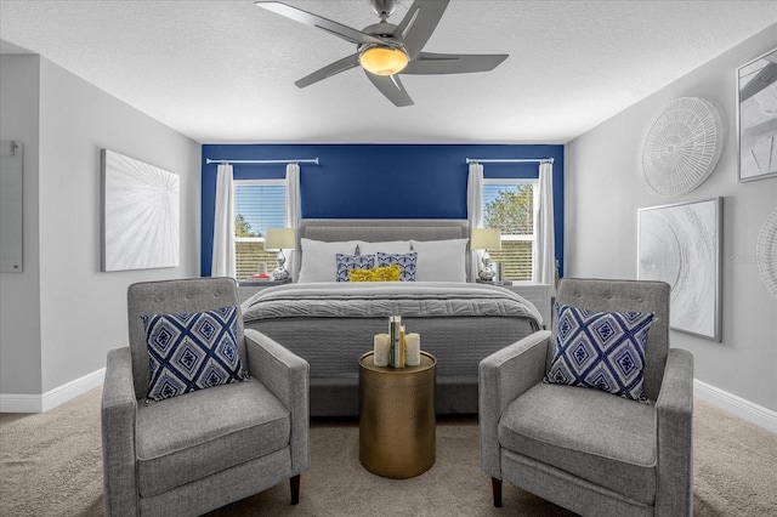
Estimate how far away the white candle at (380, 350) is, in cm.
196.1
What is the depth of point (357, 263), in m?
4.02
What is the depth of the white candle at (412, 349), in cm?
197.5
